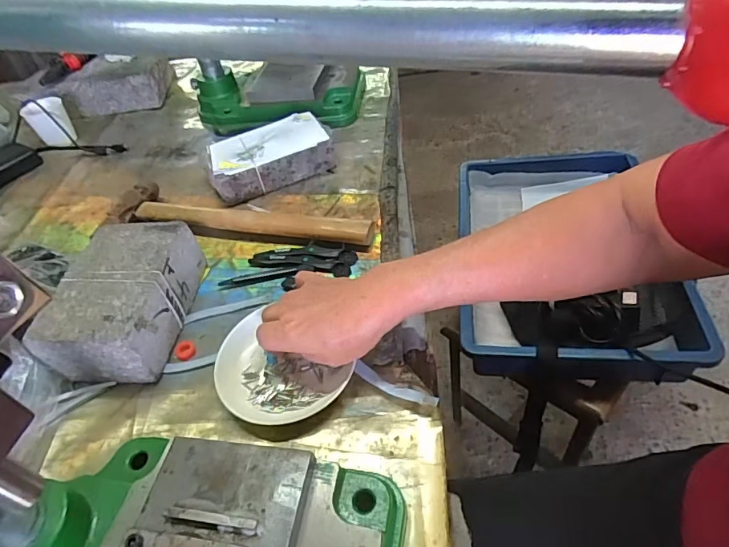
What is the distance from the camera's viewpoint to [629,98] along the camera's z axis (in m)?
1.48

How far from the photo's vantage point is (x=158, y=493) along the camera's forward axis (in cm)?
30.2

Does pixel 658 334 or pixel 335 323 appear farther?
pixel 658 334

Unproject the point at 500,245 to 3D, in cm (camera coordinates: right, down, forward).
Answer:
(9.7, -2.0, 34.1)

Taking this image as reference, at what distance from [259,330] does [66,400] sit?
0.18 meters

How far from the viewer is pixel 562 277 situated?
330 mm

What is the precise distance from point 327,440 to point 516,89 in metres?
1.64

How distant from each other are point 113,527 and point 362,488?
16.1 centimetres

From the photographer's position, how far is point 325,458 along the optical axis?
35.7 centimetres

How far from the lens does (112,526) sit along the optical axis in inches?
12.05

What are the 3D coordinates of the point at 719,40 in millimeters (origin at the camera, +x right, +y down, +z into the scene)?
(74, -48, 99)

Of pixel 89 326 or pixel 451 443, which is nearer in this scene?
pixel 89 326

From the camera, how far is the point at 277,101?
2.200 ft

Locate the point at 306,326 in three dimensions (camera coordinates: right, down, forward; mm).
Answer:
(-44, 40, 363)

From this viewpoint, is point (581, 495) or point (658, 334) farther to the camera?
point (658, 334)

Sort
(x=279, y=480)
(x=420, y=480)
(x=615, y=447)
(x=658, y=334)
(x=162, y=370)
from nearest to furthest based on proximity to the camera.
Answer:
(x=279, y=480) < (x=420, y=480) < (x=162, y=370) < (x=658, y=334) < (x=615, y=447)

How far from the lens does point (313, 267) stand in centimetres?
48.8

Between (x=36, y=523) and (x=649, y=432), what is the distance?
0.90 m

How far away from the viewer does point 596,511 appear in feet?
1.23

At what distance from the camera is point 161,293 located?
16.79 inches

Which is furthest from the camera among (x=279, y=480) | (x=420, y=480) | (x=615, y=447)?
(x=615, y=447)

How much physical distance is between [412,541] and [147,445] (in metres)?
0.20

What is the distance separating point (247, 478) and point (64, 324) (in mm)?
220
